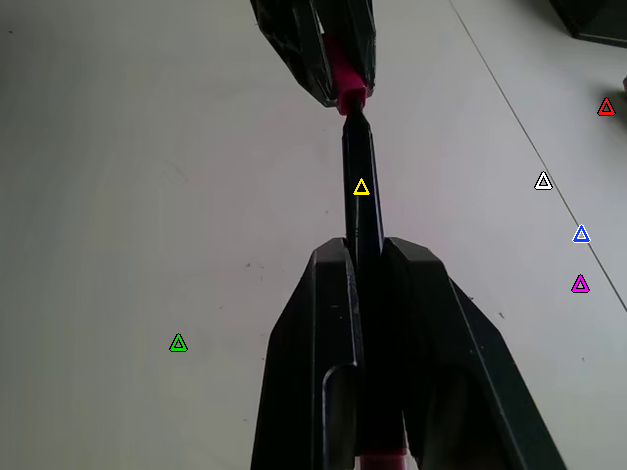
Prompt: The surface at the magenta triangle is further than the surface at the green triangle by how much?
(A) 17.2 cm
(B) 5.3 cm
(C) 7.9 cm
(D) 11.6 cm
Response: C

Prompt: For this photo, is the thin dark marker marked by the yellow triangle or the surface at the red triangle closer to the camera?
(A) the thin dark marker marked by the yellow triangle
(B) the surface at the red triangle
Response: A

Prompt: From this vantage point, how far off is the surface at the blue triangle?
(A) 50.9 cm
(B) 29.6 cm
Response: B

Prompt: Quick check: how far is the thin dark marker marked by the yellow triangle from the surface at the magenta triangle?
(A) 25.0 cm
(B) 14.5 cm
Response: A

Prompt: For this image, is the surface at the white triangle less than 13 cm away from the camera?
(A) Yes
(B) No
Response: B

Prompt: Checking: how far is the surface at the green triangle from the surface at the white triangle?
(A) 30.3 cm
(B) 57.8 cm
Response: A

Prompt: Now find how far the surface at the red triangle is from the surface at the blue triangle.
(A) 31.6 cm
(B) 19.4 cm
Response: B

